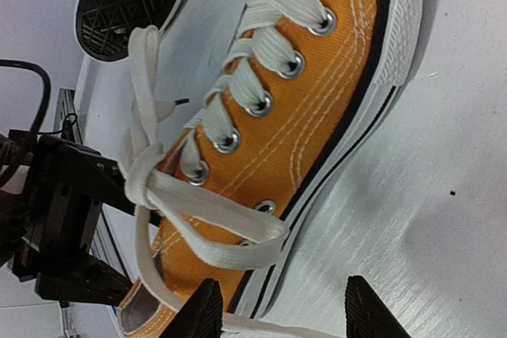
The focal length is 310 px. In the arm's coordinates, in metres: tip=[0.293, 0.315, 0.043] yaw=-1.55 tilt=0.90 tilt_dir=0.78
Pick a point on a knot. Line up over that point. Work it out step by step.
Knot: at (148, 159)
Spot straight below the gripper: (358, 259)
Error right in the picture ≈ -0.046 m
Error up in the picture ≈ 0.043 m
Picture right, in the arm's axes = (cos(yaw), sin(yaw)) = (cos(-1.55), sin(-1.55)) = (0.021, -1.000)
Picture up, in the arm's axes = (-sin(yaw), cos(yaw)) = (1.000, 0.021)
Move = error right × picture right + error up × picture up = -0.046 × (0.021, -1.000) + 0.043 × (1.000, 0.021) = (0.042, 0.047) m
Target = tip + move = (0.293, 0.315) + (0.042, 0.047) = (0.335, 0.362) m
Distance to move = √(0.042² + 0.047²) = 0.063 m
Already lined up (within 0.02 m)? 0.063 ≥ 0.02, so no
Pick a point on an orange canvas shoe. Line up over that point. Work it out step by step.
Orange canvas shoe: at (318, 63)
Spot straight below the gripper: (358, 259)
Error right in the picture ≈ 0.011 m, ignoring height (the point only appears left of the landing spot because of the viewpoint)
Error up in the picture ≈ 0.073 m
Picture right, in the arm's axes = (cos(yaw), sin(yaw)) = (cos(-1.55), sin(-1.55)) = (0.021, -1.000)
Picture up, in the arm's axes = (-sin(yaw), cos(yaw)) = (1.000, 0.021)
Move = error right × picture right + error up × picture up = 0.011 × (0.021, -1.000) + 0.073 × (1.000, 0.021) = (0.073, -0.009) m
Target = tip + move = (0.293, 0.315) + (0.073, -0.009) = (0.366, 0.306) m
Distance to move = √(0.073² + (-0.009)²) = 0.074 m
Already lined up (within 0.02 m)? 0.074 ≥ 0.02, so no
